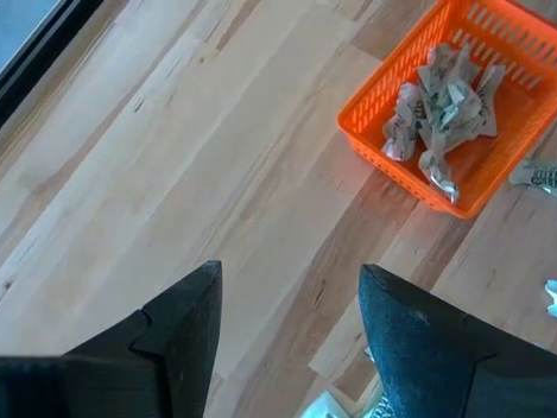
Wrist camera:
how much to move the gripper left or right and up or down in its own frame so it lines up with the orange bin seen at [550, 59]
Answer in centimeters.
It's 20.3 cm right and 6.8 cm up in the gripper's frame.

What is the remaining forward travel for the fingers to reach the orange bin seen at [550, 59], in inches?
Approx. 8.2 in.

